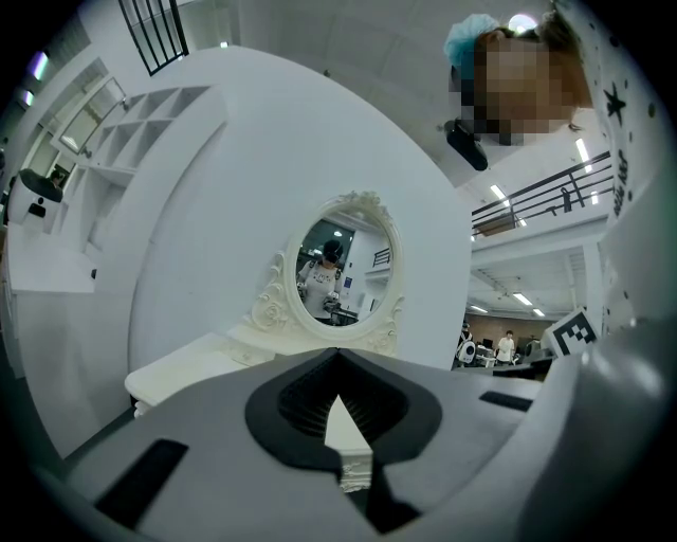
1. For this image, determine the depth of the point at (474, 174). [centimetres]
337.4 cm
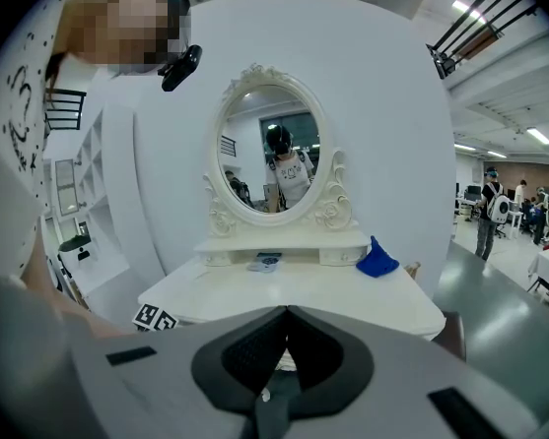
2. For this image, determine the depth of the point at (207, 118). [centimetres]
64.0 cm
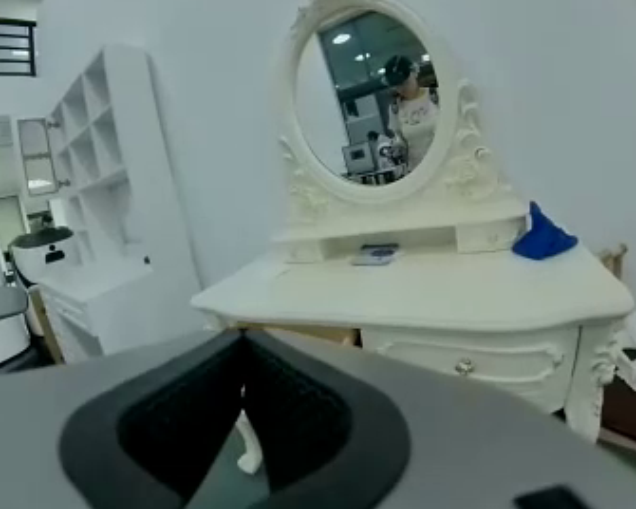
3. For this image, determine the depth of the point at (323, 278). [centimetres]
81.0 cm
